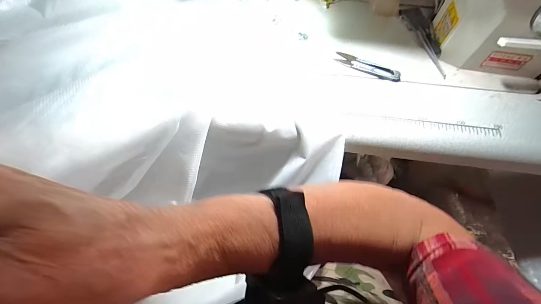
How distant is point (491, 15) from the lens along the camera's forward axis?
1.086ft

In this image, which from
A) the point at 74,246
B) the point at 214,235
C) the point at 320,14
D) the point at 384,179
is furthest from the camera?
the point at 384,179

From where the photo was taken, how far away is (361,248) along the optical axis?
185mm

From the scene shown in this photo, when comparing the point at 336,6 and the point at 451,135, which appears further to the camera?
the point at 336,6

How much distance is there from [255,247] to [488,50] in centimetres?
40.9

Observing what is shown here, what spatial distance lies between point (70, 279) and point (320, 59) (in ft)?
1.322

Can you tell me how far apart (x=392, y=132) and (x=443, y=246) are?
19.7 cm

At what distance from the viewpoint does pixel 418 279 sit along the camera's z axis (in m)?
0.188

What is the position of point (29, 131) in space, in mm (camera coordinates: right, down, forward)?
(-300, -26, 341)

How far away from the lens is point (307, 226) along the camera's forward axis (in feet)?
0.551

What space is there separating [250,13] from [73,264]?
1.386 ft

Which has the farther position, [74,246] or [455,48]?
[455,48]

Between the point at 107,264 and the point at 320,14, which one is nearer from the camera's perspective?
the point at 107,264

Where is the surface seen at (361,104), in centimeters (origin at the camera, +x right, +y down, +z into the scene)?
(12.6, -6.6, 38.0)

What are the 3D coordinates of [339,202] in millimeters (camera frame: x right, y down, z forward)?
(48, 35, 191)

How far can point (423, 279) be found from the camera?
7.31 inches

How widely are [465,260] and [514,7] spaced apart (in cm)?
31.7

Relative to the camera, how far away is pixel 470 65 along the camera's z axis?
1.287 feet

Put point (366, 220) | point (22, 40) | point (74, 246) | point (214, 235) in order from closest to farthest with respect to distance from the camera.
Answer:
point (74, 246) → point (214, 235) → point (366, 220) → point (22, 40)

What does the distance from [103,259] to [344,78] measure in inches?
14.90

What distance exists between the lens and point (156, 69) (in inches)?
15.75

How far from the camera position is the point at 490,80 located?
0.389 m

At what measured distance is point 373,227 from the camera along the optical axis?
19.3cm
